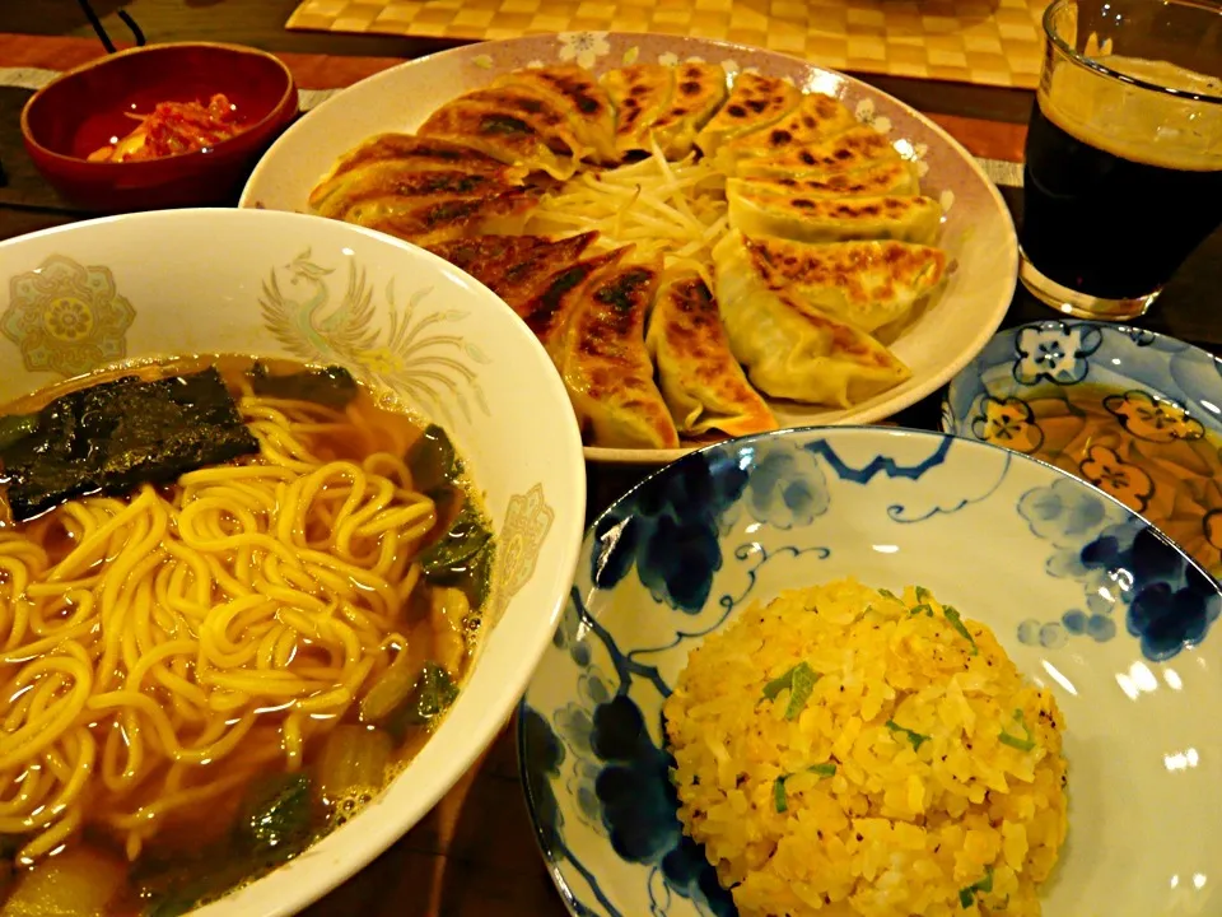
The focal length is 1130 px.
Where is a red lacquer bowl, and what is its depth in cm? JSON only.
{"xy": [139, 91], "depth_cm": 48.4}
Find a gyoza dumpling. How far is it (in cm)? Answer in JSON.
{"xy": [836, 275], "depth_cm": 41.5}
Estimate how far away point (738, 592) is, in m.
0.346
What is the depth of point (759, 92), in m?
0.498
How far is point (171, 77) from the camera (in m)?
0.491
